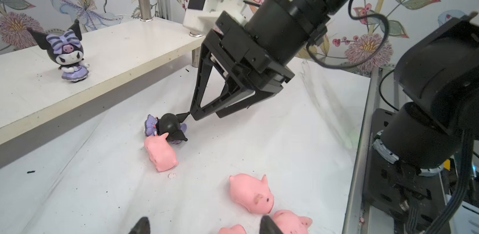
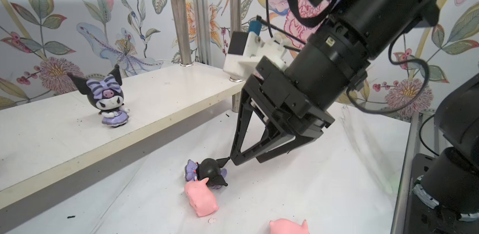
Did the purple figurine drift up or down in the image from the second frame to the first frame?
Up.
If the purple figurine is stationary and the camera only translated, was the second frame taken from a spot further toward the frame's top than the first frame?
Yes.
